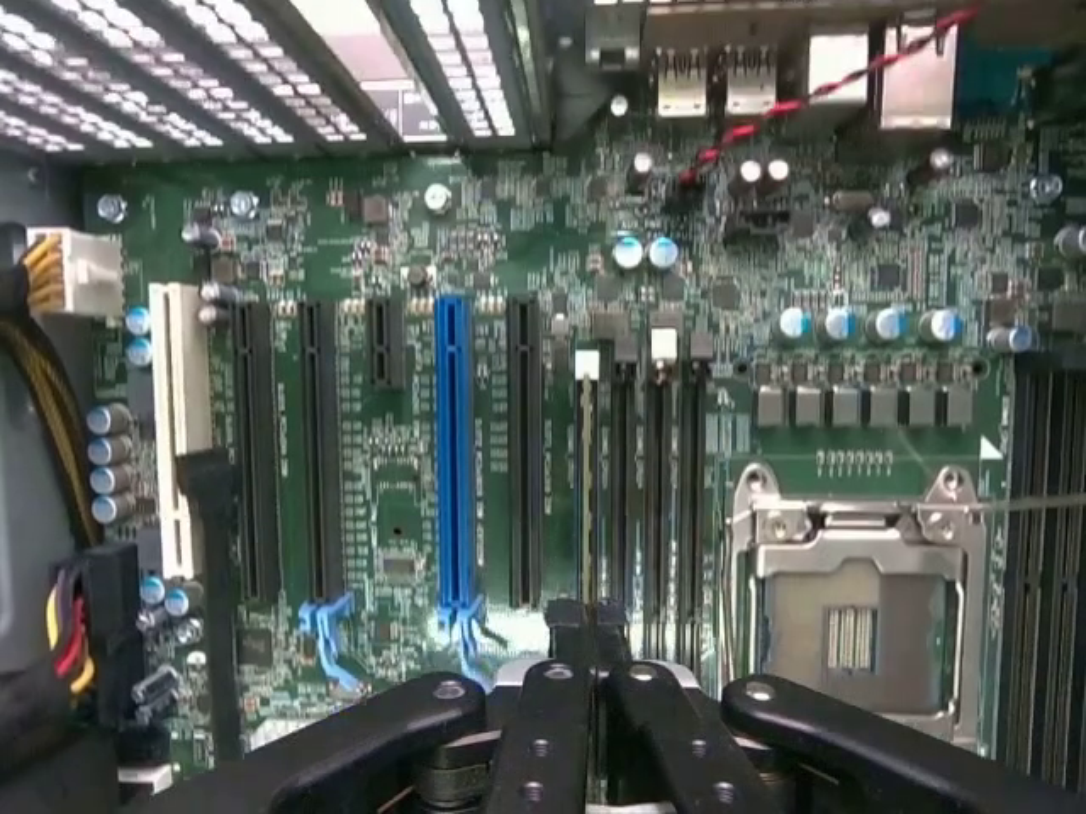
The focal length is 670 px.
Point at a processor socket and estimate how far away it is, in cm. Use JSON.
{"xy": [857, 594], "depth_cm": 19.5}
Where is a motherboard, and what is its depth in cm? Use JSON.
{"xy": [499, 385], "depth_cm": 20.0}
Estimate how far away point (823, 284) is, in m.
0.19
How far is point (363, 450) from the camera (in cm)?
20.5
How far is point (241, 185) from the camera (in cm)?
20.1
